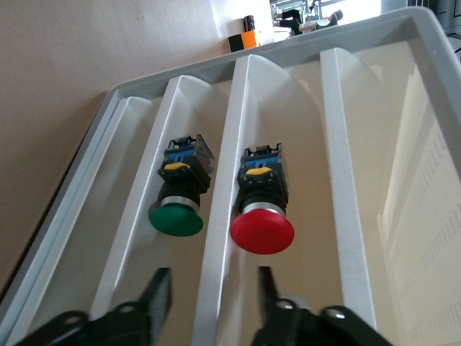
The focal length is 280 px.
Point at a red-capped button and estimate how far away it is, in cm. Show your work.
Location: (260, 231)
Edge pixels: (230, 231), (293, 231)
Apparent size = 293 − 230 = 63 px
Real size ≈ 3.6 cm
Distance from the camera = focal length × real size ÷ apparent size = 280 × 3.6 ÷ 63 = 16.0 cm
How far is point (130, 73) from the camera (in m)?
0.328
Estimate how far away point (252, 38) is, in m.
0.657
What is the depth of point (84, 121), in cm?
26.1
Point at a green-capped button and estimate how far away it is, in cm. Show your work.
Location: (173, 219)
Edge pixels: (150, 219), (201, 219)
Apparent size = 201 − 150 = 51 px
Real size ≈ 3.6 cm
Distance from the camera = focal length × real size ÷ apparent size = 280 × 3.6 ÷ 51 = 19.8 cm
